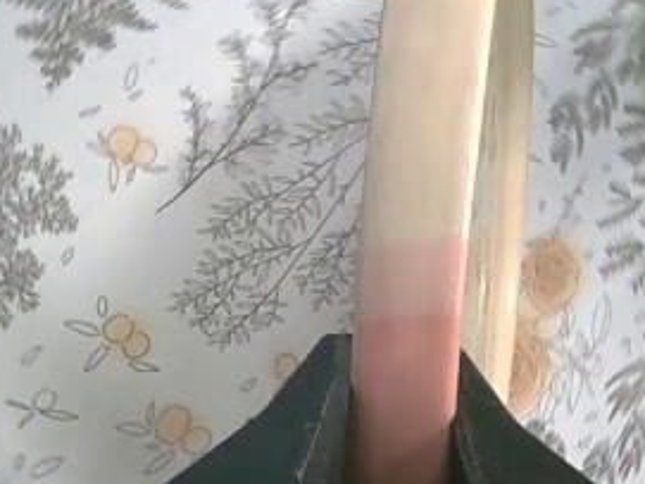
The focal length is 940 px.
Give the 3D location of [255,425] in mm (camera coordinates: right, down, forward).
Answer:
(-7, 20, 105)

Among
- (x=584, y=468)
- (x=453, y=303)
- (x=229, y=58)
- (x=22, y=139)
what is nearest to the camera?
(x=453, y=303)

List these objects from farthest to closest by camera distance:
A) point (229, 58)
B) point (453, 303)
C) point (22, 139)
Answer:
point (229, 58) → point (22, 139) → point (453, 303)

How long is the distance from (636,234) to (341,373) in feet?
0.953

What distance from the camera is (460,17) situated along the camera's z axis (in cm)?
11.0

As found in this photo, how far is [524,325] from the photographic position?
0.363 metres

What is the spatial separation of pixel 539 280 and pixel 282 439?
28.2 centimetres

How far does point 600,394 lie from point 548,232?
71 millimetres

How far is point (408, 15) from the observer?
0.369 ft

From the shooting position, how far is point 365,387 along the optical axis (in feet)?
0.369

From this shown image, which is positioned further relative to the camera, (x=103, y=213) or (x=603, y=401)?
(x=603, y=401)

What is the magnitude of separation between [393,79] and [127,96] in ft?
0.713

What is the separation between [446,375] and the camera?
110 millimetres

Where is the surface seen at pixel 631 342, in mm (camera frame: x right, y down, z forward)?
(130, 42, 381)

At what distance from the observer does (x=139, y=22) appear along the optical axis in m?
0.317

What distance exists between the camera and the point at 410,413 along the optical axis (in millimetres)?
110

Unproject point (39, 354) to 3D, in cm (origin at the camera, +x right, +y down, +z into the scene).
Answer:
(-8.9, 3.5, 30.2)

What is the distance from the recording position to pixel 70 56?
309 millimetres

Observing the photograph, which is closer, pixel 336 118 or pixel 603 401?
pixel 336 118

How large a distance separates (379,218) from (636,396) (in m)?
0.303

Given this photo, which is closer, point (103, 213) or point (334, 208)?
point (103, 213)

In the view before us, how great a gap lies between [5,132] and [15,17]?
0.120 feet

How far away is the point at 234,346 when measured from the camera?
324 mm
